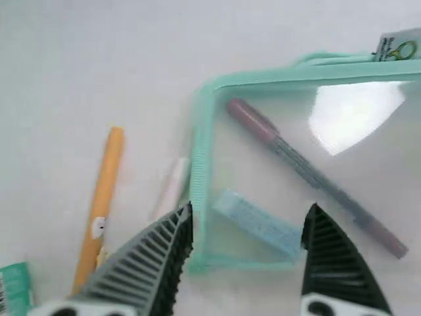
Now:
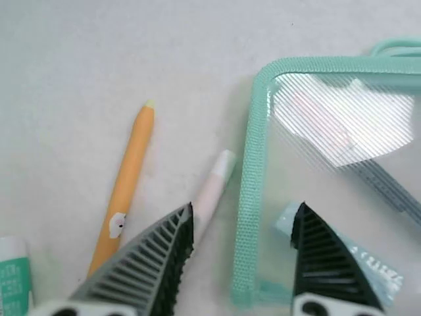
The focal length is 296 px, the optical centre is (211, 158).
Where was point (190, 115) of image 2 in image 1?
[152, 130]
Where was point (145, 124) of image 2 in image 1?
[115, 141]
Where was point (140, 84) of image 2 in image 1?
[108, 107]
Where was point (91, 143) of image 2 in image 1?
[71, 161]
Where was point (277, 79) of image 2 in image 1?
[217, 92]
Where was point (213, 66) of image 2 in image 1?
[168, 87]
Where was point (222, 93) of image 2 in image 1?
[178, 109]
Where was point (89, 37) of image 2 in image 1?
[61, 71]
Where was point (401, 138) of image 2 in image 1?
[320, 133]
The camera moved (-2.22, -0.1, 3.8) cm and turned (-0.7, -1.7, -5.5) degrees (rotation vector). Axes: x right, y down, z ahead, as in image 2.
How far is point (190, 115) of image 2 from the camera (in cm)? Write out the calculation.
Same point in image 1: (152, 130)
Lens distortion: small
With the camera's turn undone = (152, 130) rotated by (0.7, 1.7, 5.5) degrees = (164, 121)
Shift in x = 164 − 190 = -26 px
Pixels from centre = 164 − 211 = -47 px
Depth = (focal length × move right − pixels from centre × move ahead) / shift = (296 × (-2.22) − (-47) × 3.8) / (-26) = (-657.12 − (-178.6)) / (-26) = -478.52 / (-26) = 18.4 cm
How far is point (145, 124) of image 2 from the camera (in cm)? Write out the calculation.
Same point in image 1: (115, 141)
Lens distortion: small
With the camera's turn undone = (115, 141) rotated by (0.7, 1.7, 5.5) degrees = (127, 129)
Shift in x = 127 − 145 = -18 px
Pixels from centre = 127 − 211 = -84 px
Depth = (focal length × move right − pixels from centre × move ahead) / shift = (296 × (-2.22) − (-84) × 3.8) / (-18) = (-657.12 − (-319.2)) / (-18) = -337.92 / (-18) = 18.8 cm
